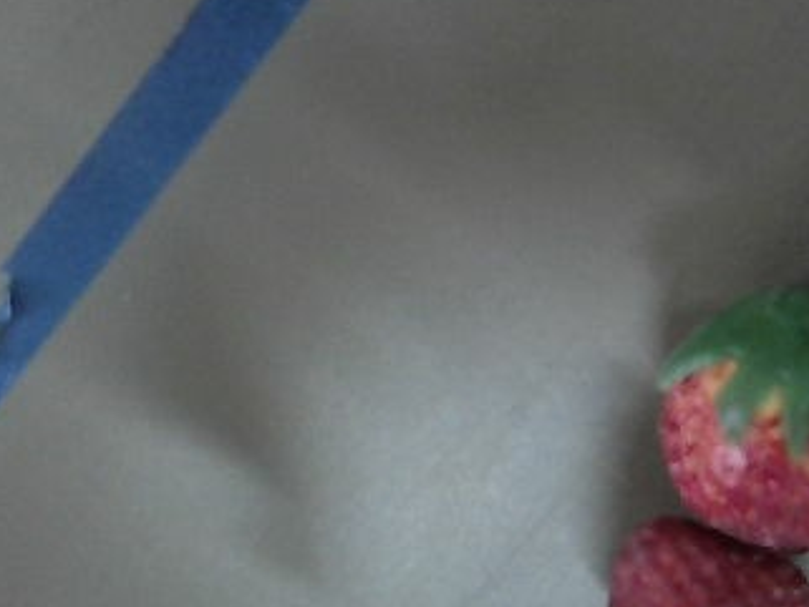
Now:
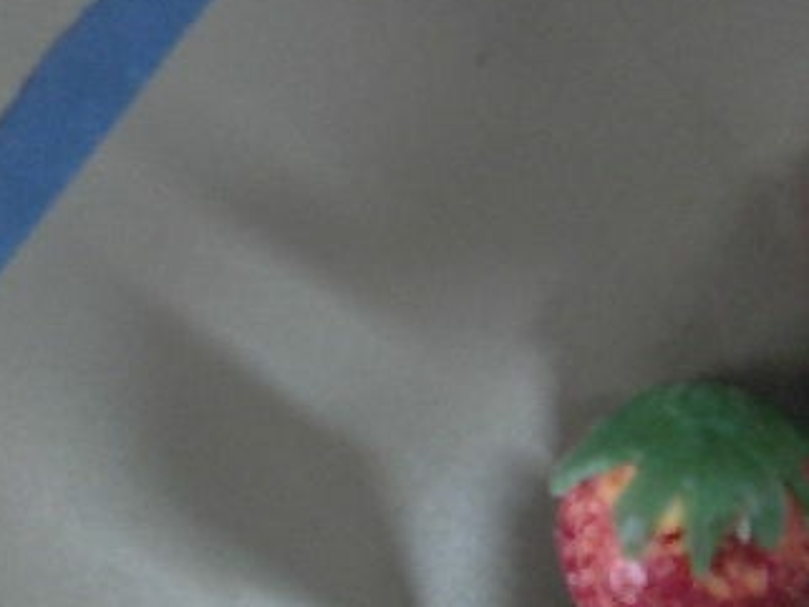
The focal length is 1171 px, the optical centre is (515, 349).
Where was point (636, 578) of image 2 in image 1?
[736, 462]
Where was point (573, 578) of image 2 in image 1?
[676, 466]
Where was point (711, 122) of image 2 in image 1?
[808, 49]
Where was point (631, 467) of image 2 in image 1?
[732, 362]
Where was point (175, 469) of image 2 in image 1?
[314, 370]
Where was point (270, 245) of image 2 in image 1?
[404, 163]
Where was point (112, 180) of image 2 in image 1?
[264, 103]
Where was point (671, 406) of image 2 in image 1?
[770, 308]
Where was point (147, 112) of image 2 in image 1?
[297, 41]
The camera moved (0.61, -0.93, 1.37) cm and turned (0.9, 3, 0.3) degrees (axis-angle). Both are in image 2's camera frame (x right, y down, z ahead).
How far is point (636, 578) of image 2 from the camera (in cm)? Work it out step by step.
Match in image 1: (736, 462)
Lens distortion: small
With the camera's turn undone = (736, 462) rotated by (-0.9, -3, -0.3) degrees = (674, 479)
Parallax in y = 479 − 578 = -99 px
Pixels from centre = 479 − 349 = 130 px
Depth = (focal length × move down − pixels from centre × move ahead) / parallax = (1171 × (-0.93) − 130 × 1.37) / (-99) = (-1089.03 − 178.1) / (-99) = -1267.13 / (-99) = 12.8 cm
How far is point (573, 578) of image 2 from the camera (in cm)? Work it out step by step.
Match in image 1: (676, 466)
Lens distortion: small
With the camera's turn undone = (676, 466) rotated by (-0.9, -3, -0.3) degrees = (615, 483)
Parallax in y = 483 − 578 = -95 px
Pixels from centre = 483 − 349 = 134 px
Depth = (focal length × move down − pixels from centre × move ahead) / parallax = (1171 × (-0.93) − 134 × 1.37) / (-95) = (-1089.03 − 183.58) / (-95) = -1272.61 / (-95) = 13.4 cm
